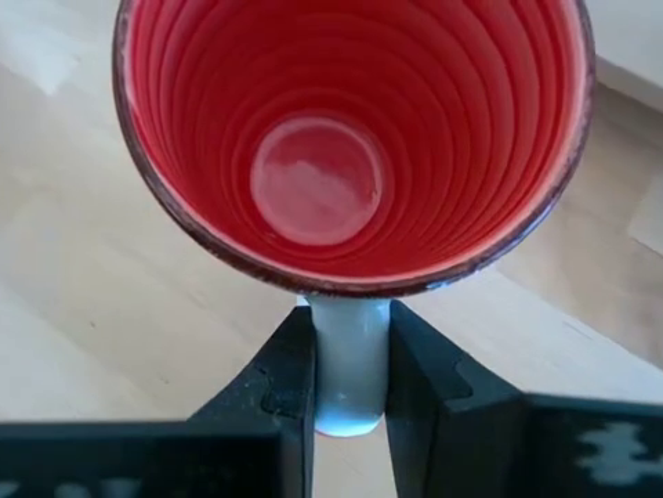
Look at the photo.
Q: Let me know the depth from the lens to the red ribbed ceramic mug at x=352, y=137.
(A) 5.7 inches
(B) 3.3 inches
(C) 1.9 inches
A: (A)
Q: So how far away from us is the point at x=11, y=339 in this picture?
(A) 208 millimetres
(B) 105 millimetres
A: (A)
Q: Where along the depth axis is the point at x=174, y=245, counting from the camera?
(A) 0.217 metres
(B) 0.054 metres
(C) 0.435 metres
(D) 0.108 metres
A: (A)
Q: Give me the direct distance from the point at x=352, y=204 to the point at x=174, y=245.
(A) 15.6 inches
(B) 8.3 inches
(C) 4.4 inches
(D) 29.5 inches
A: (C)
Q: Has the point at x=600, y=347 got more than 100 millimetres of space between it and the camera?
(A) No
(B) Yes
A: (B)
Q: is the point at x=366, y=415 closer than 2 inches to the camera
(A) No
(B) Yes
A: (A)
